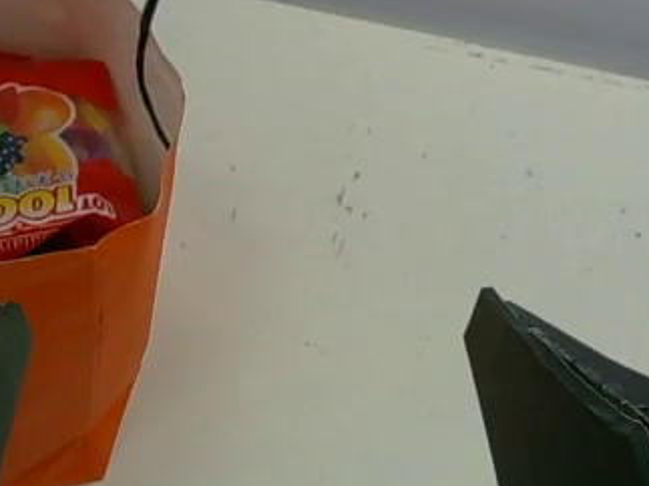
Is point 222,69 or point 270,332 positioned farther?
point 222,69

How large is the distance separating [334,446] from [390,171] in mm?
257

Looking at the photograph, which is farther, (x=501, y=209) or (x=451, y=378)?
(x=501, y=209)

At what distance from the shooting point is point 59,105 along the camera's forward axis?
0.385 meters

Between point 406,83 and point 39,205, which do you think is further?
point 406,83

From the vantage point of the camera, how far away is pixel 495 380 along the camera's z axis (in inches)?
5.47

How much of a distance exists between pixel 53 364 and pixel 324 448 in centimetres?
23.8

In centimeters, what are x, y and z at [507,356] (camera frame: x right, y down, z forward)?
(3.1, 1.9, 13.3)

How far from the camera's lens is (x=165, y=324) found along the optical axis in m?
0.571

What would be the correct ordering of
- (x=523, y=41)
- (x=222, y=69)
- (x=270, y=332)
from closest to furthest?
1. (x=270, y=332)
2. (x=222, y=69)
3. (x=523, y=41)

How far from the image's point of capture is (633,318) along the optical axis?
65.4 cm

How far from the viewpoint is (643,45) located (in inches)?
32.93

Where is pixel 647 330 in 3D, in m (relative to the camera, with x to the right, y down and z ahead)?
(0.262, 0.071, 0.650)

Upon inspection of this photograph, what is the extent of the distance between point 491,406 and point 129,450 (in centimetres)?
42.2

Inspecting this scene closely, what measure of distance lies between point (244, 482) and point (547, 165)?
1.332 ft

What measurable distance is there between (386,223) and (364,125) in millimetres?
109

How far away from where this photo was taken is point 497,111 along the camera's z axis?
76.0 centimetres

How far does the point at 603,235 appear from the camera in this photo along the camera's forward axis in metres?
0.698

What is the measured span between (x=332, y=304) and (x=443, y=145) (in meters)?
0.206

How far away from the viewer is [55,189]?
348mm

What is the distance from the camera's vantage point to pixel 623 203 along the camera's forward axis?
2.371ft

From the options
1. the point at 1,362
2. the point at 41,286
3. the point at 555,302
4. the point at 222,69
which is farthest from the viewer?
the point at 222,69

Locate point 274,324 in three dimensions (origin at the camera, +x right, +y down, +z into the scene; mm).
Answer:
(-38, 61, 588)
